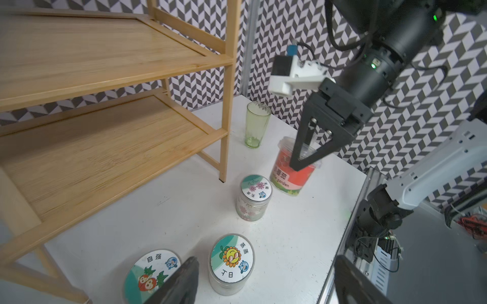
To grasp the jar near (x=254, y=196), what opening width is needed? Use cm.
Around 7.4 cm
Give the depth of the jar near (x=254, y=196) relative to the camera. Use cm.
Around 39.2 cm
